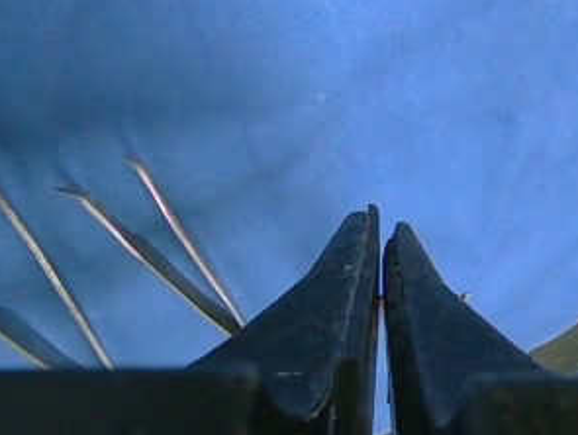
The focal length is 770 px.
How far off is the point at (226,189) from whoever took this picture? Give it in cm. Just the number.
18.2

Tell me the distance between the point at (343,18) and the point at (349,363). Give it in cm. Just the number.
9.8

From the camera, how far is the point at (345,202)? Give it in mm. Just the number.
202

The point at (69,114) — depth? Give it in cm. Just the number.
15.1

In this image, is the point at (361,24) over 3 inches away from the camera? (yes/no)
Yes.

